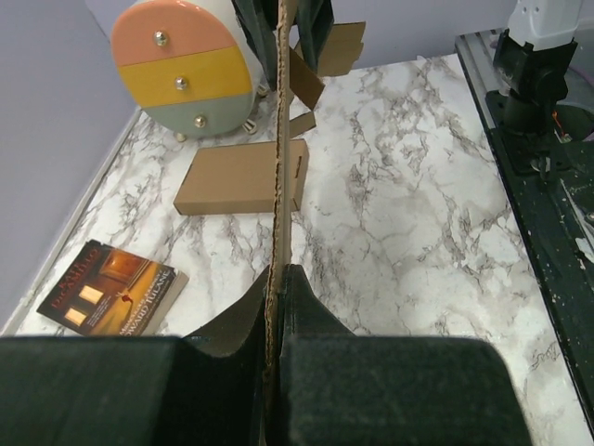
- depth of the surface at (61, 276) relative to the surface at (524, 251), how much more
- 11.6 cm
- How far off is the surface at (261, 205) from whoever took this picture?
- 55.4 cm
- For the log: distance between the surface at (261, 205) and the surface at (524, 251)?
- 35.7 cm
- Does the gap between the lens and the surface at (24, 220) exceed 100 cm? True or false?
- false
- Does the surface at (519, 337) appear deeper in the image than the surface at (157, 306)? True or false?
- false
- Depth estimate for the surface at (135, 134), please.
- 80.0 cm
